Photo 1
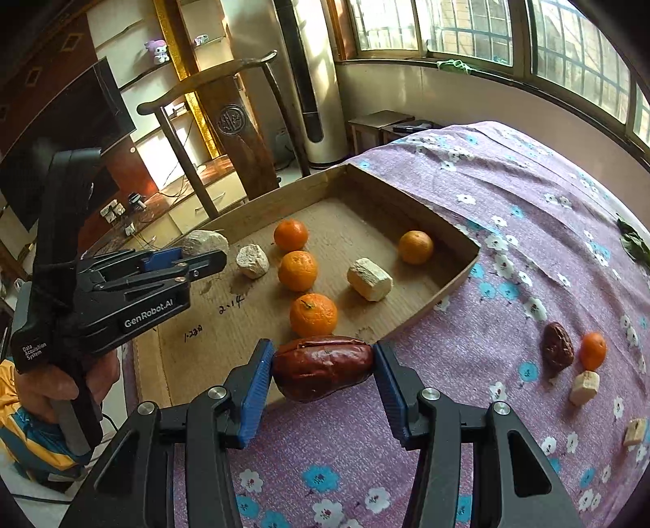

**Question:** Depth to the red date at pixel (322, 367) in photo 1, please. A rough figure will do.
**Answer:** Approx. 0.10 m.

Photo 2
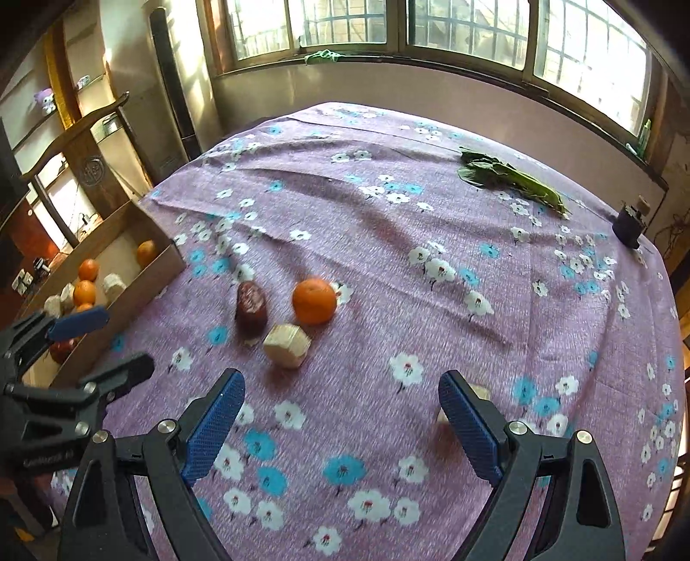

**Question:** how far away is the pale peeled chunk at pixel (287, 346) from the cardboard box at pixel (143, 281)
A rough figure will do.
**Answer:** Approx. 0.17 m.

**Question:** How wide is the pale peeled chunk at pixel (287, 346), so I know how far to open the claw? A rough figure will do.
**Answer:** Approx. 0.03 m.

